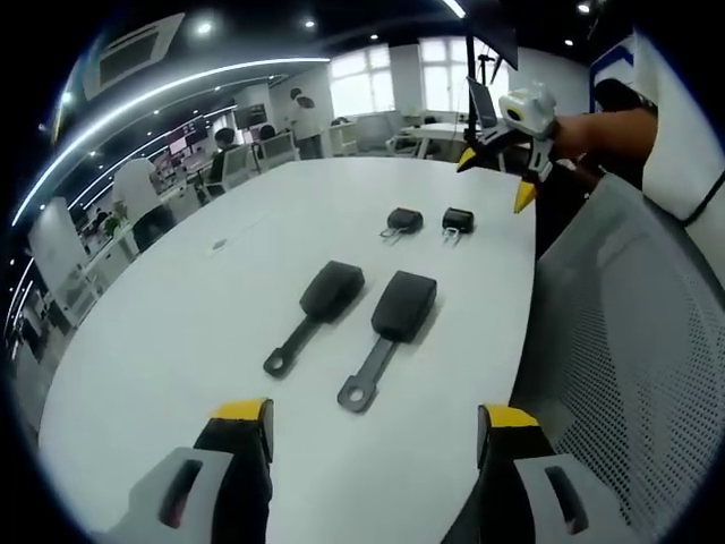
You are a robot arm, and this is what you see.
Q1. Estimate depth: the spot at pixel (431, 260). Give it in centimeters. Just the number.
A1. 34.1

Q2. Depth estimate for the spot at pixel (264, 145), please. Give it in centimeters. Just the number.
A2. 209.4

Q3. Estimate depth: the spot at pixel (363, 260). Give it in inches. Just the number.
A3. 14.1

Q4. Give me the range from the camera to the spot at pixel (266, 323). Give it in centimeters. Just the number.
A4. 28.7

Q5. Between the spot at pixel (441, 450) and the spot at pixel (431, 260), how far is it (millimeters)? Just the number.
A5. 253

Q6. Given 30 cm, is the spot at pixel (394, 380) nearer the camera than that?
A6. Yes.

